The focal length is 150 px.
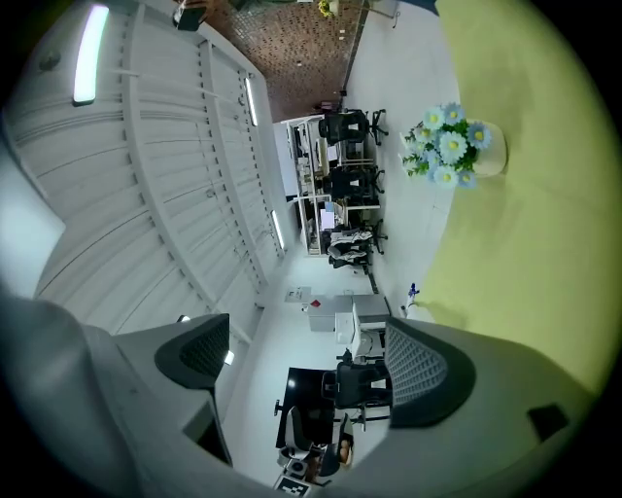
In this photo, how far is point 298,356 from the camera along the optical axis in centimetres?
241.1

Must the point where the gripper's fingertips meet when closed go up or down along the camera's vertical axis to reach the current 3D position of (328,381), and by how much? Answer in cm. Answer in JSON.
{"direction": "down", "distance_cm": 137.8}

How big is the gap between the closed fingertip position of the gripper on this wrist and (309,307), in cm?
280.3

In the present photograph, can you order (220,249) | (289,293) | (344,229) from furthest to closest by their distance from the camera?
(289,293), (344,229), (220,249)

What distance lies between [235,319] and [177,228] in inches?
79.65

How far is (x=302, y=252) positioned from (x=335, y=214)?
2.119 meters

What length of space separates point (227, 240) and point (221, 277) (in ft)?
2.306

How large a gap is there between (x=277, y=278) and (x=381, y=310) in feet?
9.274

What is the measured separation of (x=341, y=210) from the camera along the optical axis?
125.44 inches

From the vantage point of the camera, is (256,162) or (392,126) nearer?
(392,126)

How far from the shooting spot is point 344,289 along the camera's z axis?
11.316 feet

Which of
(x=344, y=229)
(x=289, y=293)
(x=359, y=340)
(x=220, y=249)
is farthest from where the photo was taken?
(x=289, y=293)

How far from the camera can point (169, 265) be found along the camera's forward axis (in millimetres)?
1431

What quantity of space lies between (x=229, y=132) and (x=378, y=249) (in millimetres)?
3991

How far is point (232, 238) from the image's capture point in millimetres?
2752

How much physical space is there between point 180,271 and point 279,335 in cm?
224.9

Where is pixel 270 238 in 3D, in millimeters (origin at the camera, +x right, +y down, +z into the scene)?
(-1111, -256, 4531)

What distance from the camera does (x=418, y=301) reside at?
44.2 centimetres

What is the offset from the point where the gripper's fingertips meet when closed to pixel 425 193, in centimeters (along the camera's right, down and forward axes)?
(129.8, -63.8, 118.9)

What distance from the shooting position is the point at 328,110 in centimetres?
469.2

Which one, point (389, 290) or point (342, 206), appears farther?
point (342, 206)

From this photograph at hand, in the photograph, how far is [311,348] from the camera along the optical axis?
8.218 ft

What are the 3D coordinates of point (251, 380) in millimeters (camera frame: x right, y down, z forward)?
(-1013, 2470, 2073)

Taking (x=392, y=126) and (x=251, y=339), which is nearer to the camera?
(x=392, y=126)

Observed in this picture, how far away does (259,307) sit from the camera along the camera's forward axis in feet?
11.565

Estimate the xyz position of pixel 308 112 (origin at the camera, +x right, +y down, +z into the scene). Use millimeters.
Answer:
(98, -5508, 4801)

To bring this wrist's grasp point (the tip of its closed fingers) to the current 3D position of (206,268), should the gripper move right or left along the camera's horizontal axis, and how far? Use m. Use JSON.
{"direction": "left", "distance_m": 1.556}
